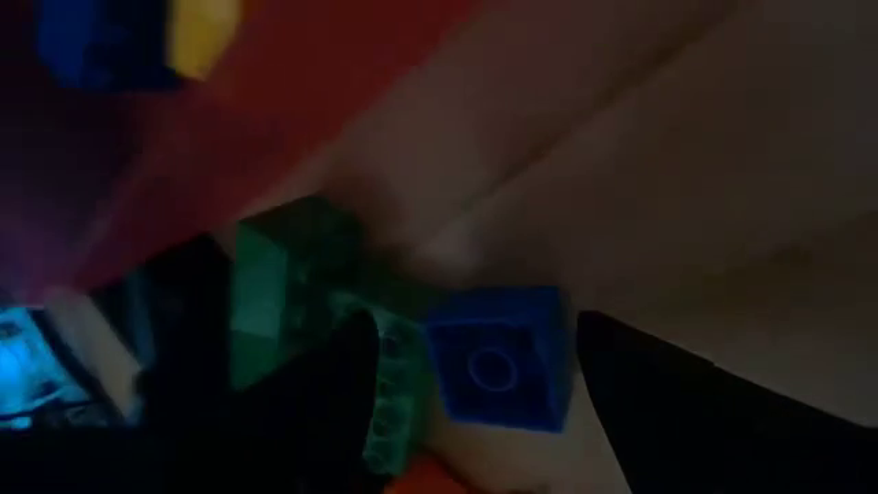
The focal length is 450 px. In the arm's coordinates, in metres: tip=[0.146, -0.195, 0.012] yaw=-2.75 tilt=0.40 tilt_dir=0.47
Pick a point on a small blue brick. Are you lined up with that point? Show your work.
Small blue brick: at (497, 371)
Going straight down, the gripper lands at: (491, 314)
Gap right in the picture ≈ 0.002 m
Gap up in the picture ≈ -0.015 m
Picture right, in the arm's axes = (cos(yaw), sin(yaw)) = (cos(-2.75), sin(-2.75)) = (-0.924, -0.382)
Picture up, in the arm's axes = (-sin(yaw), cos(yaw)) = (0.382, -0.924)
Move = gap right × picture right + gap up × picture up = 0.002 × (-0.924, -0.382) + (-0.015) × (0.382, -0.924) = (-0.008, 0.013) m
Goal = tip + move = (0.146, -0.195) + (-0.008, 0.013) = (0.138, -0.182) m
Distance to move = √((-0.008)² + 0.013²) = 0.015 m
Lined up (within 0.02 m)? 0.015 < 0.02, so yes
